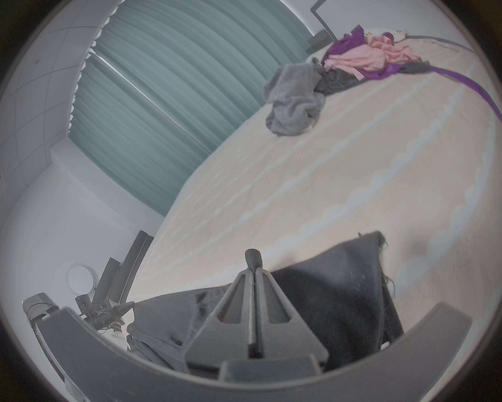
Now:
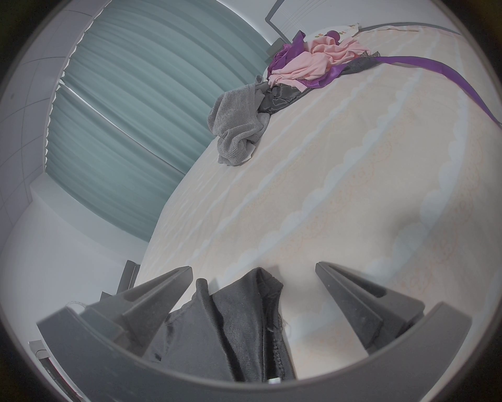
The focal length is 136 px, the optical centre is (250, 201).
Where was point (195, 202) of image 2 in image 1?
[235, 171]
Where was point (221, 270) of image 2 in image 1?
[293, 228]
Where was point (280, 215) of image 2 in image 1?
[368, 173]
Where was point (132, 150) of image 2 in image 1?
[160, 123]
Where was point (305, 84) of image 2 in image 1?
[363, 74]
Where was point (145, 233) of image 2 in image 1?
[162, 206]
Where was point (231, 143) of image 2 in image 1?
[295, 110]
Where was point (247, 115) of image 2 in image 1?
[306, 90]
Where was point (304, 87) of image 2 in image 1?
[362, 76]
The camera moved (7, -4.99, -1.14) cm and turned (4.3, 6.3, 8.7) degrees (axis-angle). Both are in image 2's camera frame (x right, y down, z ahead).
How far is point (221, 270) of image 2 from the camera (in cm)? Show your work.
In image 1: (293, 228)
Lens distortion: too large to triangulate
Depth by eye: about 15.1 cm
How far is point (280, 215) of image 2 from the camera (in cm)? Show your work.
In image 1: (368, 173)
Lens distortion: too large to triangulate
Depth by eye: about 13.3 cm
